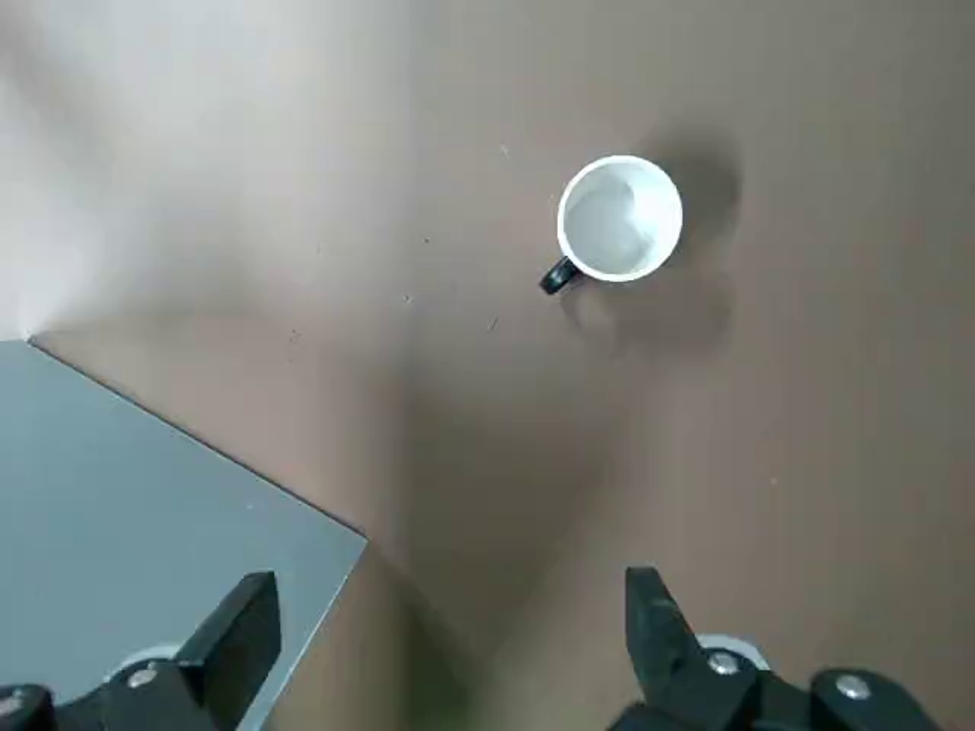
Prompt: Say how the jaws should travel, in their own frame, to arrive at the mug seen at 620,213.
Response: Right by 125 millimetres, up by 149 millimetres, forward by 395 millimetres

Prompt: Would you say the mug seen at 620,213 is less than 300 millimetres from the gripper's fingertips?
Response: No

